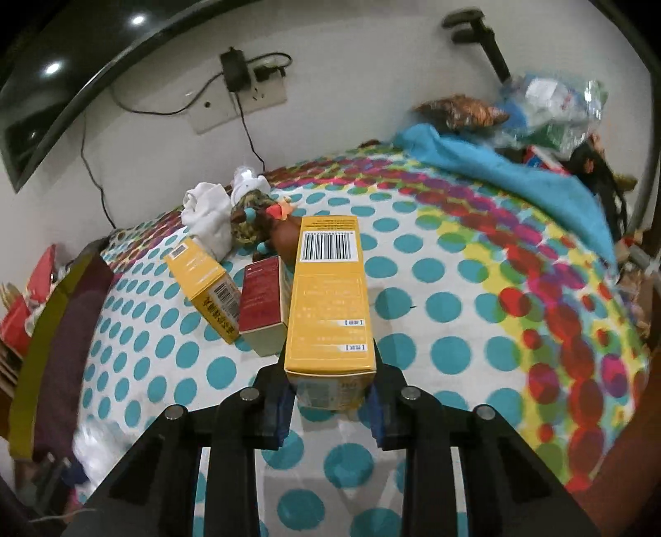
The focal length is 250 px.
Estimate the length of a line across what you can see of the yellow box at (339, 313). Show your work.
Physical size ≈ 2.8 cm
Edges: (289, 313), (369, 313)
Apparent size = 369 − 289 = 80 px
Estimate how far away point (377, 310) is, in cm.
16.1
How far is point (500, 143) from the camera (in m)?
0.252
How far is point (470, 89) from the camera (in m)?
0.317
